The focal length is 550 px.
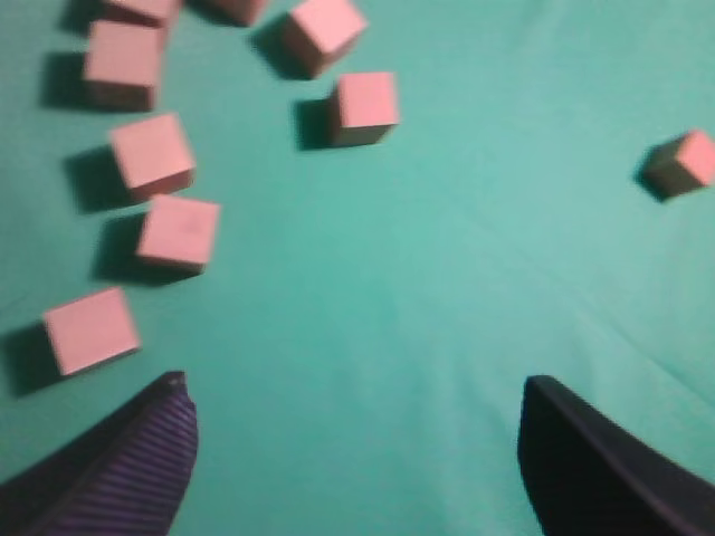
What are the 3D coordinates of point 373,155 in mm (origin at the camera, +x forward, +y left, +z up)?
(325, -8, 55)

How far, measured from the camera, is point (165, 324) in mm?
277

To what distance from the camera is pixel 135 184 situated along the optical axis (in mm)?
256

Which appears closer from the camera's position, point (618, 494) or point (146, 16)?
point (618, 494)

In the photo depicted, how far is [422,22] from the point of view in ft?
1.146

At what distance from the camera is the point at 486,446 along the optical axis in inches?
12.35

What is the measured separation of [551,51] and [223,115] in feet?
0.736

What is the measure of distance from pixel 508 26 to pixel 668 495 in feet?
1.148

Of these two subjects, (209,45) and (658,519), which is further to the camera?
(209,45)

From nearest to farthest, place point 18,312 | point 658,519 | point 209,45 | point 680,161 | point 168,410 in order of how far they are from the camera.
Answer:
1. point 658,519
2. point 168,410
3. point 18,312
4. point 209,45
5. point 680,161

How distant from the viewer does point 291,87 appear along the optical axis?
1.037ft

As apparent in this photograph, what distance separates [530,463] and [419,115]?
0.867ft

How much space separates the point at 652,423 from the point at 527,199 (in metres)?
0.161

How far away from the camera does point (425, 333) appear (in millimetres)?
316

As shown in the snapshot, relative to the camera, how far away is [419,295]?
31.8 centimetres

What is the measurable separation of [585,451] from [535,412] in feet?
0.051

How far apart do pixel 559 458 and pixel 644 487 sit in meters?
0.017

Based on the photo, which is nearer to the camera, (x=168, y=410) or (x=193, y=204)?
(x=168, y=410)

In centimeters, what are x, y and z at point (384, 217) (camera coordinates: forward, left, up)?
(32.0, -1.5, 1.8)

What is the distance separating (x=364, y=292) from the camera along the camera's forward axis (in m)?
0.310

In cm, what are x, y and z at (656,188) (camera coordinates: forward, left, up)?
(37.9, -20.3, 4.1)

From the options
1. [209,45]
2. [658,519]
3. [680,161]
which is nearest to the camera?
[658,519]

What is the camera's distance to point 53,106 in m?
0.278
